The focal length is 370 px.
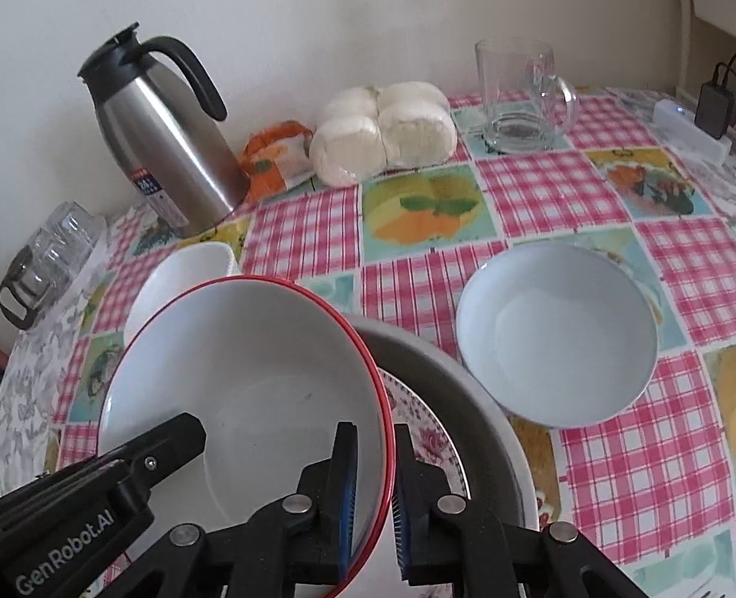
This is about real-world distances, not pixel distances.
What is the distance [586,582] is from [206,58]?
615 mm

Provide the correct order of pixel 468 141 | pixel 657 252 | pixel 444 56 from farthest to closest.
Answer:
pixel 444 56, pixel 468 141, pixel 657 252

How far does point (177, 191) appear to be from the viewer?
36.6cm

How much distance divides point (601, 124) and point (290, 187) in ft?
1.258

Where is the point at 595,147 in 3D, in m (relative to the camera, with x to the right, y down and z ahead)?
(0.247, -0.174, 0.321)

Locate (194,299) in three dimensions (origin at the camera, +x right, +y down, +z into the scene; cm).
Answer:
(-6.4, -0.1, 12.4)

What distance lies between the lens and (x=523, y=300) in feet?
0.680

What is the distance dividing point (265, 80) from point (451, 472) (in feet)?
1.774

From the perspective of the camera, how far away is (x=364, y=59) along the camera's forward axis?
1.450 feet

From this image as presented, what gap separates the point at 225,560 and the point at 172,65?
20.11 inches

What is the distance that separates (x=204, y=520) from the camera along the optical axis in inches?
4.86

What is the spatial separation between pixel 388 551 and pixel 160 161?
16.17 inches

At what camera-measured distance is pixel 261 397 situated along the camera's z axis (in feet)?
0.506

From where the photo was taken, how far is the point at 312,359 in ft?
0.456

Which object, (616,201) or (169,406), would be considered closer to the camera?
(169,406)

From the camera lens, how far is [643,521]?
133mm

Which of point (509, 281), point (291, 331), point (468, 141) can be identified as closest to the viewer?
point (291, 331)

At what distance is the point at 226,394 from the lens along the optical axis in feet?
0.500

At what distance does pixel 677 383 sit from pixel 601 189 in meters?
0.192

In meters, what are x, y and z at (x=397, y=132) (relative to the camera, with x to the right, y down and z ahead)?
(0.028, -0.159, 0.323)

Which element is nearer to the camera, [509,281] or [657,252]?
[509,281]

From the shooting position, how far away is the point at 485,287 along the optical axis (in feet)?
0.663

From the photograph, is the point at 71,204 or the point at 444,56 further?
the point at 71,204
